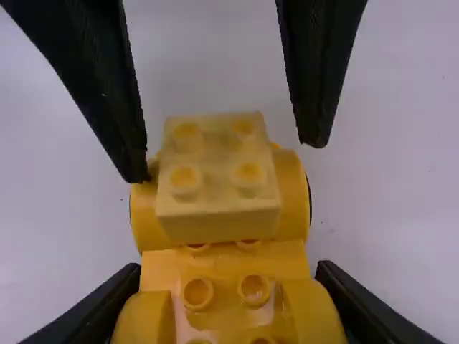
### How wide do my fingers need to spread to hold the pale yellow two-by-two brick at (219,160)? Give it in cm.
About 3.3 cm

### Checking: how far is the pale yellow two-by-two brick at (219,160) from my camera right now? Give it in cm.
About 8.1 cm

